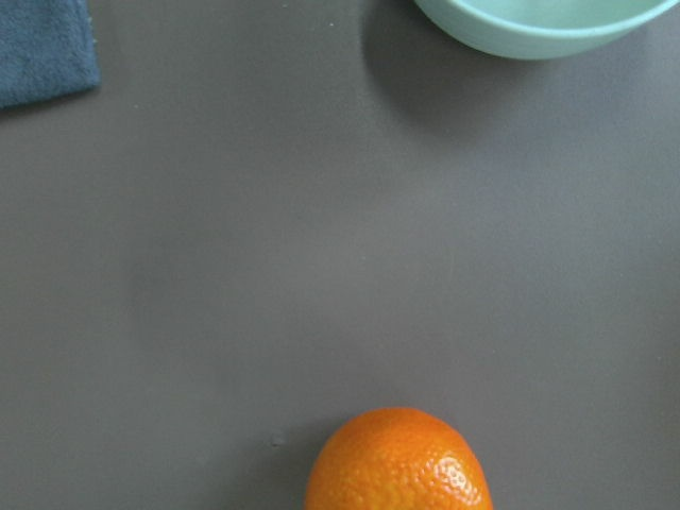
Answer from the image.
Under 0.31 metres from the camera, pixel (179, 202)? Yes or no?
yes

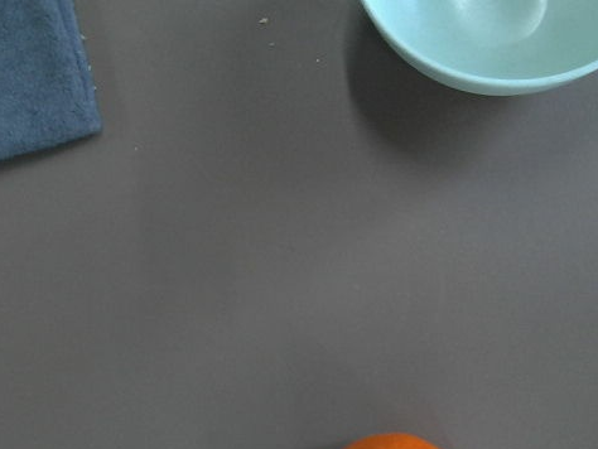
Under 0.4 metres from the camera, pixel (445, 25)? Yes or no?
yes

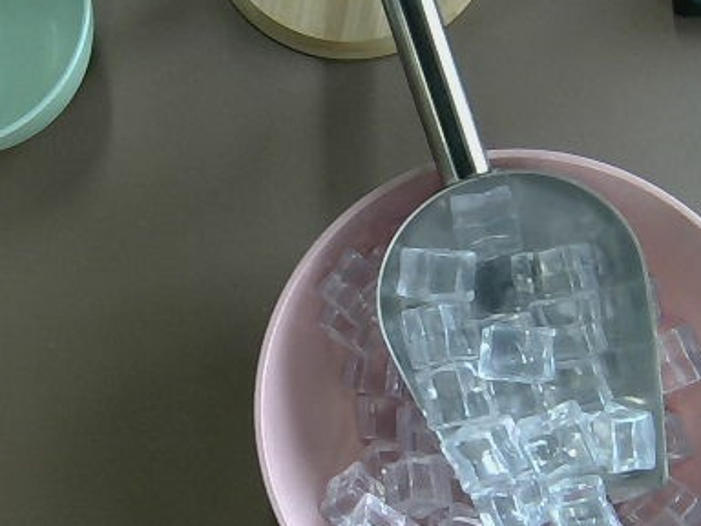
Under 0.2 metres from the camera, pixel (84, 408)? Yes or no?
no

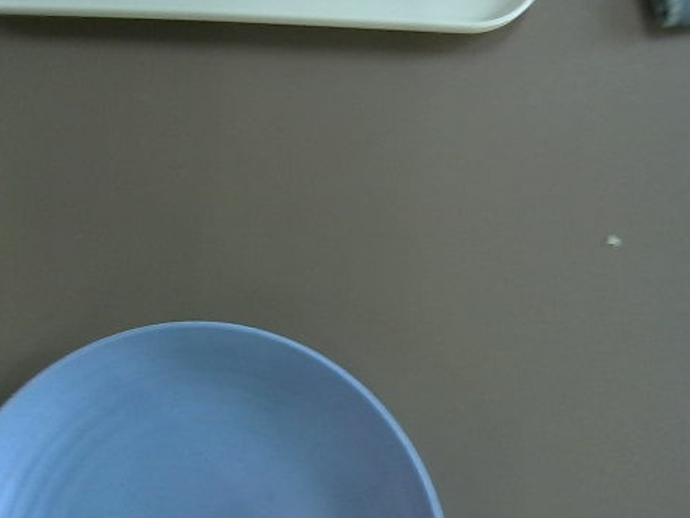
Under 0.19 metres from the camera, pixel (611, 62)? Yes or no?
no

